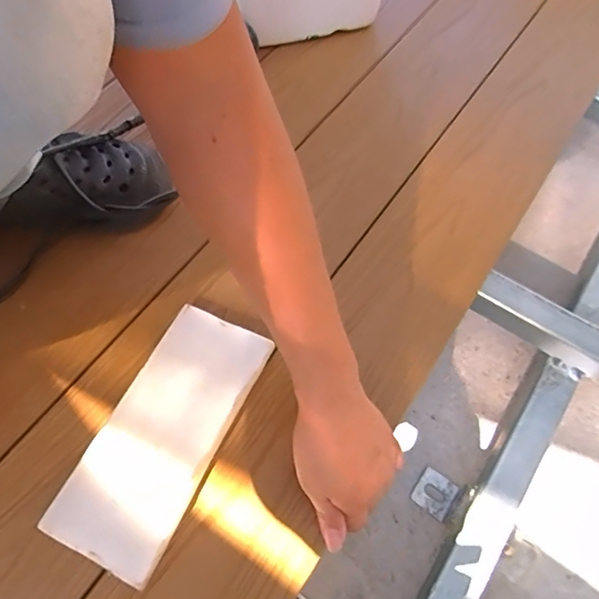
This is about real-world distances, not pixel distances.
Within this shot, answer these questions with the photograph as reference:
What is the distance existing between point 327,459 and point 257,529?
0.101 metres

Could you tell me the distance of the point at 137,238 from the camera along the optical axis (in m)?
0.554

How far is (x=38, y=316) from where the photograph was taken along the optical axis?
50.3 centimetres

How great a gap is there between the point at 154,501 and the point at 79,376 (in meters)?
0.150

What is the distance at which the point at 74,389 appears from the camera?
1.520 ft

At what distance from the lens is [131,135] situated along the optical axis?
603 mm

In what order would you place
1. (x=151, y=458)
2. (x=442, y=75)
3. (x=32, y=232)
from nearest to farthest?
(x=151, y=458), (x=32, y=232), (x=442, y=75)

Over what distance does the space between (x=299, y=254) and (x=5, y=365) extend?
0.333m

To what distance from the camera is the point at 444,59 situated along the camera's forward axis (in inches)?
28.98

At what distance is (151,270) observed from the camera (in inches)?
21.37

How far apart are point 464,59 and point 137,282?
0.575 metres

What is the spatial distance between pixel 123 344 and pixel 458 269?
1.231 ft

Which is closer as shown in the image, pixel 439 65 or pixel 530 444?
pixel 530 444

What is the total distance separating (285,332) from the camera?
345mm

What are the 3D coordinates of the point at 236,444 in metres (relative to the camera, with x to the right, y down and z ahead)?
(-0.059, 0.135, 0.447)

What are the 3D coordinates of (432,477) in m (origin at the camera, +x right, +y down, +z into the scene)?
(0.155, 0.208, 0.559)

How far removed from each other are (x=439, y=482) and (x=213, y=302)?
1.095 feet

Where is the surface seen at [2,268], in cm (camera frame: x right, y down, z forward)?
(-31.7, -3.3, 51.0)

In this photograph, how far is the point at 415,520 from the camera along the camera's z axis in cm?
54.2

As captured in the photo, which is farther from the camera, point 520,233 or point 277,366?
point 520,233

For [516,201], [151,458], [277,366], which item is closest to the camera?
[151,458]

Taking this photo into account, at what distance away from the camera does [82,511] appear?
1.319 feet

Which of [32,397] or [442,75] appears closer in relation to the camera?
[32,397]
